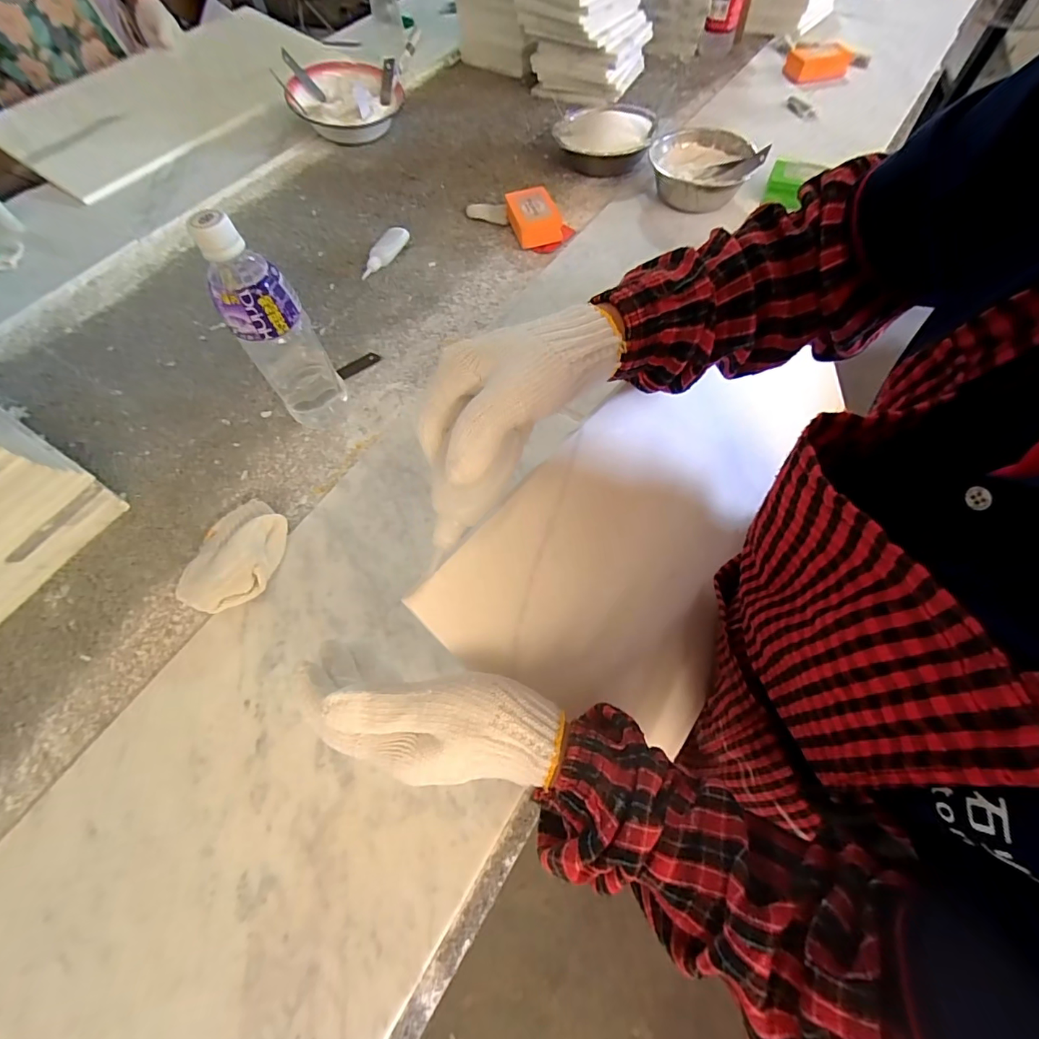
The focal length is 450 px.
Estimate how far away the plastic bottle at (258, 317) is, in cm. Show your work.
Edge pixels: (196, 213), (337, 417)
True size ≈ 23.6 cm
Apparent size = √((337 − 196)² + (417 − 213)²) = 248 px
Depth = focal length × true size / apparent size = 450 × 23.6 / 248 = 42.8 cm
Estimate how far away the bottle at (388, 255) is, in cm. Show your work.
Edge pixels: (405, 228), (362, 279)
True size ≈ 9.4 cm
Apparent size = √((405 − 362)² + (279 − 228)²) = 67 px
Depth = focal length × true size / apparent size = 450 × 9.4 / 67 = 63.1 cm
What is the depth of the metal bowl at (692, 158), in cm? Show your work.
Edge pixels: (648, 152), (754, 151)
True size ≈ 15.2 cm
Apparent size = √((754 − 648)² + (152 − 151)²) = 106 px
Depth = focal length × true size / apparent size = 450 × 15.2 / 106 = 64.5 cm
